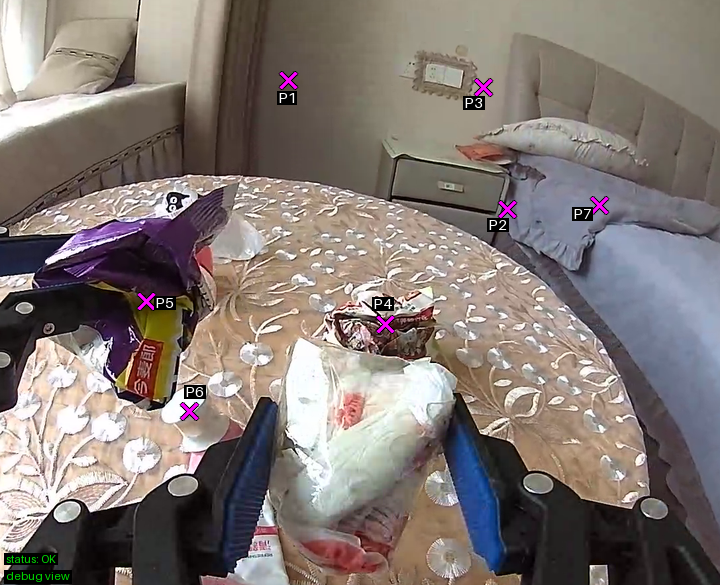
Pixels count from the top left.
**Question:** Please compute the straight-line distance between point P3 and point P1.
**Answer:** Approx. 84.9cm.

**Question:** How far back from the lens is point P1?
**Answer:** Approx. 154.9cm.

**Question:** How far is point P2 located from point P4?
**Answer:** Approx. 139.8cm.

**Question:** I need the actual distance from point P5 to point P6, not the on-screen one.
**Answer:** Approx. 8.3cm.

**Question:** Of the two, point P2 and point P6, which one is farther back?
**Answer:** Point P2.

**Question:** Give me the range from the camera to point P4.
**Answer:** Approx. 26.8cm.

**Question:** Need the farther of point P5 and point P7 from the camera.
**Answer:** Point P7.

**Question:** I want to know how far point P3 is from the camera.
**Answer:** Approx. 159.9cm.

